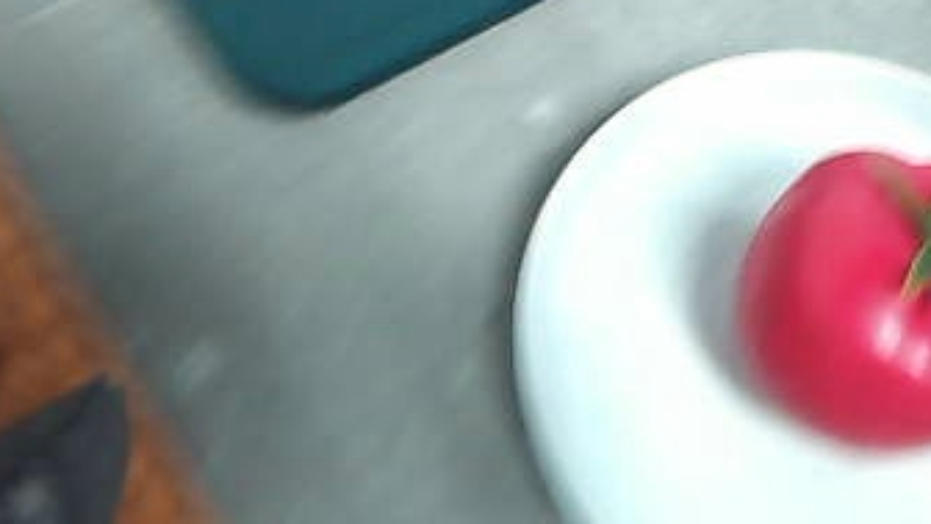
In standard image coordinates, is the x value of the tomato seen at (893, 298) less than half the image width?
No
If the tomato seen at (893, 298) were slid sideways to the farther side edge of the photo, which edge would it reach, right or left?
Left
